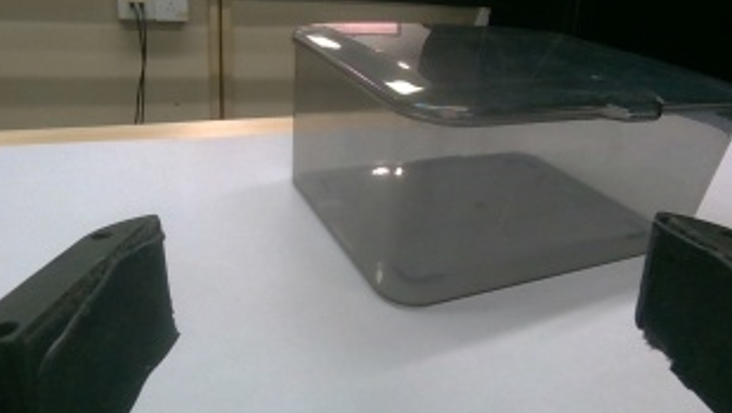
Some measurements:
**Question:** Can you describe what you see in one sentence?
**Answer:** A grey see-through plastic box with a lid sits on a white surface in front of my two dark gripper fingers, with a beige wall and a socket behind.

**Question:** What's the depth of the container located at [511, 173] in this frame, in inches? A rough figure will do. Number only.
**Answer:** 9

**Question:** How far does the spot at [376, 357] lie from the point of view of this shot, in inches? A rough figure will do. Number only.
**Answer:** 9

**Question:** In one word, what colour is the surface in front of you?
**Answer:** White

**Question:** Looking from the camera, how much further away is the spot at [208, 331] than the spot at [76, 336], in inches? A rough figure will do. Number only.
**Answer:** 6

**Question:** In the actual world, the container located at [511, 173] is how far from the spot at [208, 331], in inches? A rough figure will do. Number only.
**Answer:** 6

